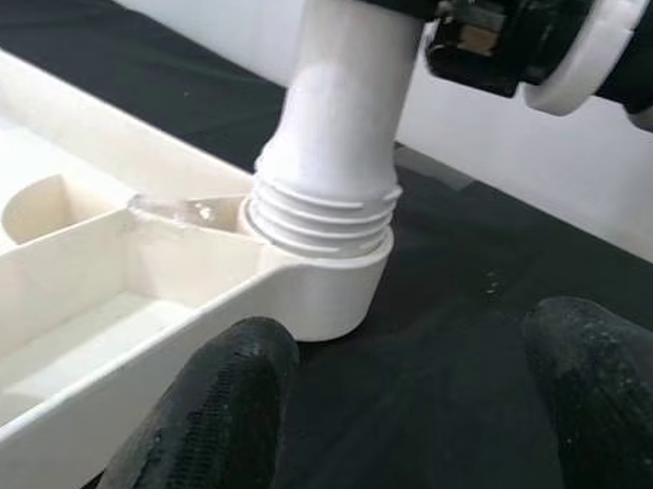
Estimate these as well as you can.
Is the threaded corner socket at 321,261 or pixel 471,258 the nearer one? The threaded corner socket at 321,261.
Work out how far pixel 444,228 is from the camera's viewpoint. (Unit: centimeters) I'd estimate 35.8 cm.
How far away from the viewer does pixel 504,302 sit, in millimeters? I'd say 301 mm.
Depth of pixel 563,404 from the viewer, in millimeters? 79 mm or so.
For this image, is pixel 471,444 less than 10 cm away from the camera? No
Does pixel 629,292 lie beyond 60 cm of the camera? No
